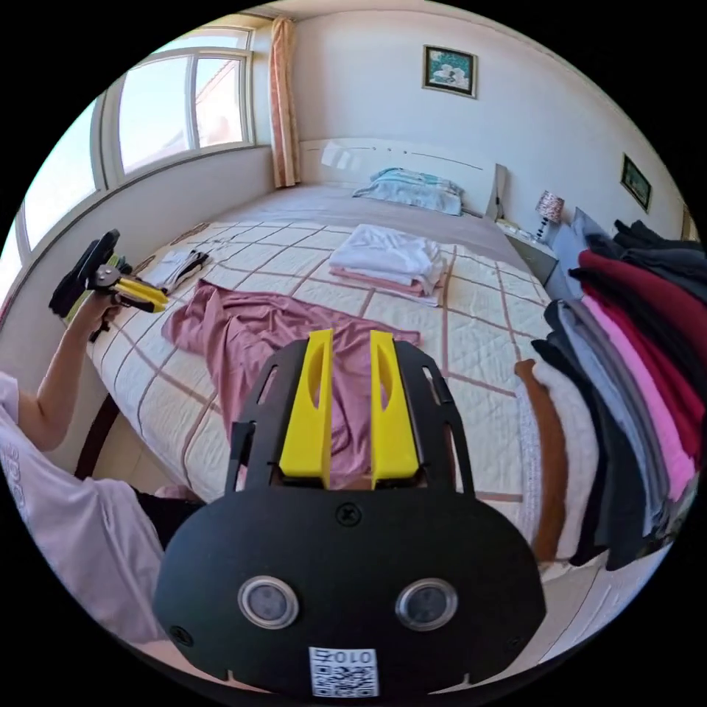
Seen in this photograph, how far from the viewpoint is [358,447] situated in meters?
0.342

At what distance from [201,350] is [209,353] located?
67 mm

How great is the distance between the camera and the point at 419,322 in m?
0.560

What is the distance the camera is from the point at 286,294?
0.623 m

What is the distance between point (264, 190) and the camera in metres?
1.791

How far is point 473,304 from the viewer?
2.062 feet

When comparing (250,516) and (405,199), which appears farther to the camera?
(405,199)

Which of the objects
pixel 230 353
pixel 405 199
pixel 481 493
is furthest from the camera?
pixel 405 199

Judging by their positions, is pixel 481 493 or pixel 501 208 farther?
pixel 501 208

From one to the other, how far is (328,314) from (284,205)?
1.588 meters

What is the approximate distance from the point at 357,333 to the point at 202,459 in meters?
0.452

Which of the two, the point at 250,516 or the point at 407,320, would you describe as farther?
the point at 407,320

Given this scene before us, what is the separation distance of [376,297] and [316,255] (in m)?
0.373

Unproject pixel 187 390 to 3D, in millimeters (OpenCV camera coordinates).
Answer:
(-402, 69, 399)

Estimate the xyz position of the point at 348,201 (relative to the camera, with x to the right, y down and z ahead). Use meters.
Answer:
(-0.048, -1.404, 1.491)

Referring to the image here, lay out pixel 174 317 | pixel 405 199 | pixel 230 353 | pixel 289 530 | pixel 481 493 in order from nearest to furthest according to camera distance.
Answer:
pixel 289 530
pixel 481 493
pixel 230 353
pixel 174 317
pixel 405 199

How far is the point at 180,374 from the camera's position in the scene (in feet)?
1.387

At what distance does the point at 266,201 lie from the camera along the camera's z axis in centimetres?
156.3

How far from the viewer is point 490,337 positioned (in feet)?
1.754

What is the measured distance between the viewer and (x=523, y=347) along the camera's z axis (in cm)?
51.3

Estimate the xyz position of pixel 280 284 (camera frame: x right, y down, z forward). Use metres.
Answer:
(-0.252, -0.266, 0.657)

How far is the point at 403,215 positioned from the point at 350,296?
45.47 inches

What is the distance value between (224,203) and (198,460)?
90.27 inches
